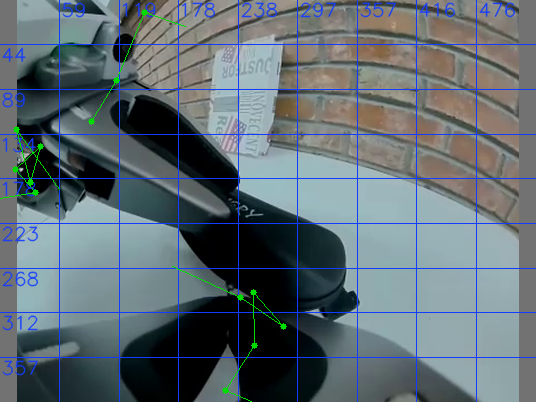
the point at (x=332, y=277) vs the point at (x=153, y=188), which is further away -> point at (x=332, y=277)
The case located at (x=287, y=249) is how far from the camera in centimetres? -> 8.8
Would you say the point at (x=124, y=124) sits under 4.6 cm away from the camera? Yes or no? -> no
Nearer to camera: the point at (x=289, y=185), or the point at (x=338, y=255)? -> point at (x=338, y=255)
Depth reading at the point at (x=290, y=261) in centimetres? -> 8.3
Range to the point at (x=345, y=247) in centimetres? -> 16.4
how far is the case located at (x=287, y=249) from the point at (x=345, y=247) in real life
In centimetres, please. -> 10.4
